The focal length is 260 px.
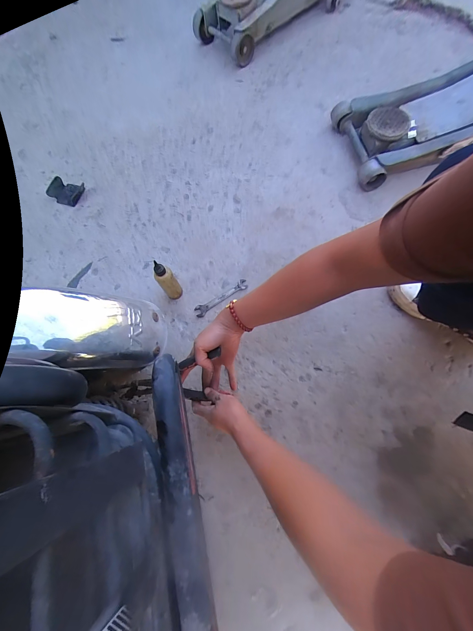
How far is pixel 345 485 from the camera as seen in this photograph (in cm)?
51.4

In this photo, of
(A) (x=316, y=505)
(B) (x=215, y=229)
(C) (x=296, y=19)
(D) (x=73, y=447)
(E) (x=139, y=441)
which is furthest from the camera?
(C) (x=296, y=19)

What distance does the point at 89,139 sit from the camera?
0.809 m

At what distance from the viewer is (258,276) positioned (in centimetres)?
64.5

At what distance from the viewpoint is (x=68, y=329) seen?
0.368 meters

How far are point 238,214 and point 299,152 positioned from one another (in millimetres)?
279

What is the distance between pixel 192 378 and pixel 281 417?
21.2 cm

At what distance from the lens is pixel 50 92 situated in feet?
2.771

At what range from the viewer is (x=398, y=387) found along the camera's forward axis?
0.567 m

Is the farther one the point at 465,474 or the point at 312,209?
the point at 312,209

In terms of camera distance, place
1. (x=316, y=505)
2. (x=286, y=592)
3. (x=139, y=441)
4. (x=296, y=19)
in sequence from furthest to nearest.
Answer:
1. (x=296, y=19)
2. (x=286, y=592)
3. (x=316, y=505)
4. (x=139, y=441)

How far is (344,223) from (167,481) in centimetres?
68.9

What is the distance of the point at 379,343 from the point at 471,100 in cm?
63.1

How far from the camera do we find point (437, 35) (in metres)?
0.805

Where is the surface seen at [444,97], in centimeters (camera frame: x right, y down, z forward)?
(52.2, -54.6, 65.9)

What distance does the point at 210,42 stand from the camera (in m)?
0.816

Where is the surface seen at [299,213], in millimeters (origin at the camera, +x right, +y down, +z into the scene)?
(171, -274, 711)

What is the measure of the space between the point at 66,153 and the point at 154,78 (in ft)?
1.204

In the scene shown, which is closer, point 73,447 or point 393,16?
point 73,447

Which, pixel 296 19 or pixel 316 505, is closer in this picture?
pixel 316 505

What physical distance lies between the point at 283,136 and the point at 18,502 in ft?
3.088

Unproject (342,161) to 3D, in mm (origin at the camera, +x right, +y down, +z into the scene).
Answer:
(294, -426, 729)

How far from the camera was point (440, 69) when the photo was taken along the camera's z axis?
2.527 ft
